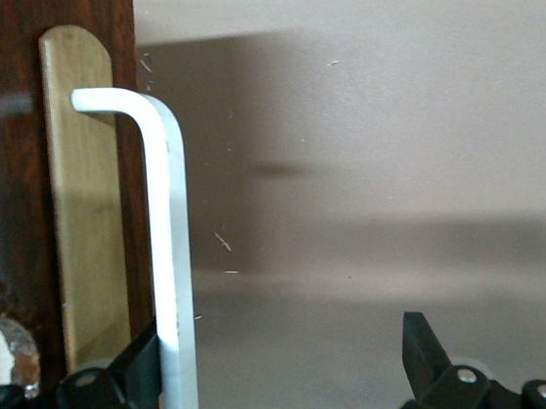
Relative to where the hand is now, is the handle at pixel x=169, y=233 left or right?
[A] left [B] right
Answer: A
